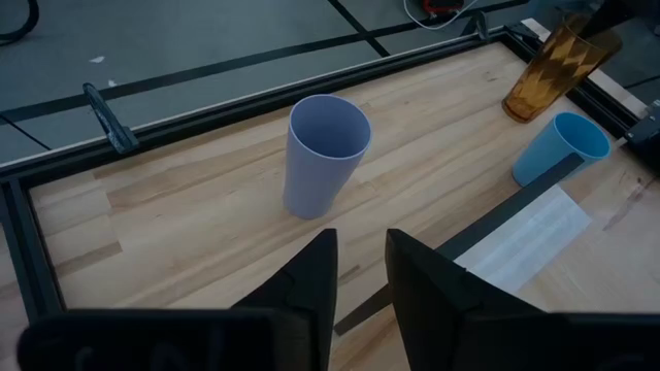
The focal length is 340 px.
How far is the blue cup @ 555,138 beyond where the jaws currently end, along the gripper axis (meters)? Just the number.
0.325
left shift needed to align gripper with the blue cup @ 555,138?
No
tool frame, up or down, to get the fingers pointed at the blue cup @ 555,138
down
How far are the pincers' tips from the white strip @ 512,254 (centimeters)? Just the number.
19.0
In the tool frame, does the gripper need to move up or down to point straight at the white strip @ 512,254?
down
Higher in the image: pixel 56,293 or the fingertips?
The fingertips
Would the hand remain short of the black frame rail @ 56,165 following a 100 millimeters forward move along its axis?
Yes
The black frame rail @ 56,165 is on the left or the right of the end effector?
left
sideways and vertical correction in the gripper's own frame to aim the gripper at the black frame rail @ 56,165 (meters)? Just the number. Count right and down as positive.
-0.298, 0.039
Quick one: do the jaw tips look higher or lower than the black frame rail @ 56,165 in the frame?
Lower
